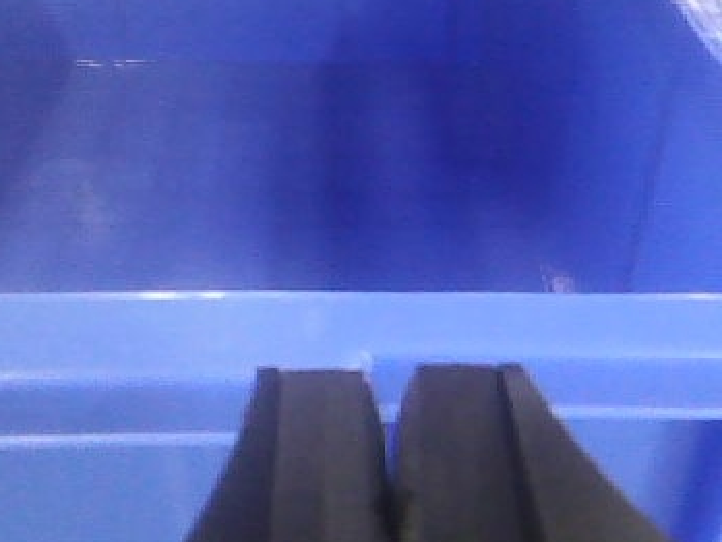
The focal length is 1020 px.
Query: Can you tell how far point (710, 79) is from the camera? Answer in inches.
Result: 10.8
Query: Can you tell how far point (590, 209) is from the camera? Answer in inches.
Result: 15.4
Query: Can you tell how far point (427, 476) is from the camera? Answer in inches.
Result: 3.6
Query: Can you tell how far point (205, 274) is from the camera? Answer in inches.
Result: 17.8
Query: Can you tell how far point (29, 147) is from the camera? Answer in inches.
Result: 21.1
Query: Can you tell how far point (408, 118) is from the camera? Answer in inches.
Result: 22.3
